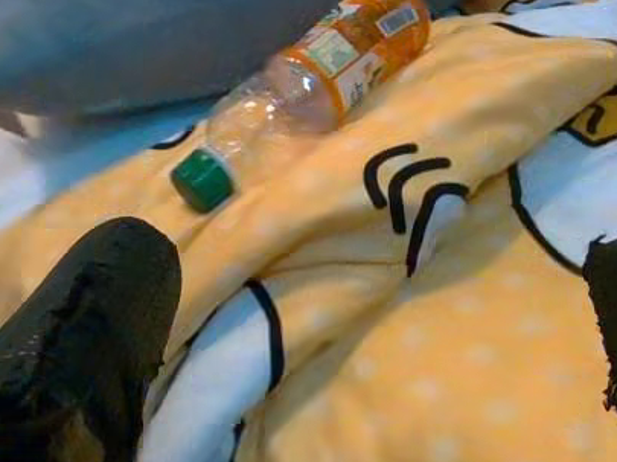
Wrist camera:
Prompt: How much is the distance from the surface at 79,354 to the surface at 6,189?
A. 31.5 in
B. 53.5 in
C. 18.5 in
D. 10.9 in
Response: C.

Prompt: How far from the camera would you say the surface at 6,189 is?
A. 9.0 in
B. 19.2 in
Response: B.

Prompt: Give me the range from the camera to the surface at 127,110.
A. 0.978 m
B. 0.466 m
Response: B.

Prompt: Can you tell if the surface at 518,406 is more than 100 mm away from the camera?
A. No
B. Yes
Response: B.

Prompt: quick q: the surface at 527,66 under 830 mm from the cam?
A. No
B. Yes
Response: B.

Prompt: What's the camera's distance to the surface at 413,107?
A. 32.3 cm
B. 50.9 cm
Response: A.

